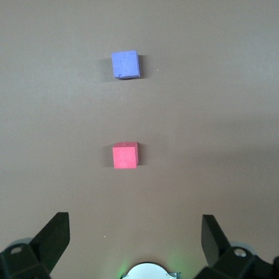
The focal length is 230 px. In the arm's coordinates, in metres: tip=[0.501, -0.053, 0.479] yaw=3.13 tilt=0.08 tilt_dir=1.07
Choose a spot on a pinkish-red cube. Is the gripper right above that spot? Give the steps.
Pinkish-red cube: at (124, 156)
Where the gripper would land: (153, 136)
Error right in the picture ~ -0.074 m
Error up in the picture ~ -0.044 m
Picture right, in the arm's axes = (cos(yaw), sin(yaw)) = (cos(3.13), sin(3.13)) = (-1.000, 0.012)
Picture up, in the arm's axes = (-sin(yaw), cos(yaw)) = (-0.012, -1.000)
Move = error right * picture right + error up * picture up = -0.074 * (-1.000, 0.012) + (-0.044) * (-0.012, -1.000) = (0.075, 0.043) m
New position = tip + move = (0.501, -0.053) + (0.075, 0.043) = (0.576, -0.010) m
Length of the move = sqrt(0.075**2 + 0.043**2) = 0.086 m
Lined up (within 0.02 m)? 0.086 >= 0.02, so no
